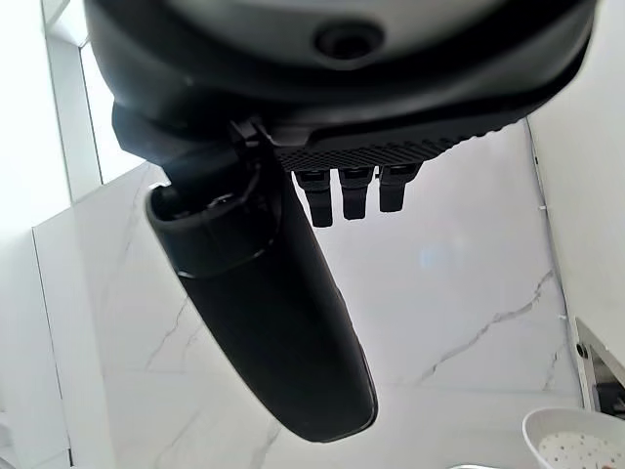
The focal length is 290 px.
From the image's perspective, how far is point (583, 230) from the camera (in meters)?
0.420

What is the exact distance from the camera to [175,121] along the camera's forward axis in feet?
0.188

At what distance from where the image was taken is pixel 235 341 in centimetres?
7.6

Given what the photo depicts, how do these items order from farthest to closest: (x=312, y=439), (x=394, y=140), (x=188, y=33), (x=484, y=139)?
(x=484, y=139)
(x=312, y=439)
(x=394, y=140)
(x=188, y=33)

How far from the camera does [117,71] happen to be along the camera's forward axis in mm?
50

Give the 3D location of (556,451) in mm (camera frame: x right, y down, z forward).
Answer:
(301, 252, 351)

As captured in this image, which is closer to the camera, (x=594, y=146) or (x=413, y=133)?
(x=413, y=133)

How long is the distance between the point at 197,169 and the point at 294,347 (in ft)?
0.164

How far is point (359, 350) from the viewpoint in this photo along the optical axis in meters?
0.092

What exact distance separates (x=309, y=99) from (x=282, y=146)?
0.040 ft

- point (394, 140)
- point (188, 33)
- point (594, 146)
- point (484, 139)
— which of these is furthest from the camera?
point (484, 139)

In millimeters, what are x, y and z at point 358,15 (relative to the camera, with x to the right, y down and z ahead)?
(8, -36, 46)

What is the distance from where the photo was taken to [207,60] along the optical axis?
47mm

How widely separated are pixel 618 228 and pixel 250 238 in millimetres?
416

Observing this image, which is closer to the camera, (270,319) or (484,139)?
(270,319)

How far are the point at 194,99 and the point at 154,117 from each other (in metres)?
0.010

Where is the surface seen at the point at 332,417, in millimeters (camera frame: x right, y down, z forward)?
(7, 52, 88)

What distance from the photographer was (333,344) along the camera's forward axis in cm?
8.1

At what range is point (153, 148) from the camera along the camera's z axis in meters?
0.061

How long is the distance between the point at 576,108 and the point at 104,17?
1.623 feet

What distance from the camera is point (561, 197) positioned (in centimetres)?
47.5

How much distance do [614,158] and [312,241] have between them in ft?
1.230

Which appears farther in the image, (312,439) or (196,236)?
(312,439)
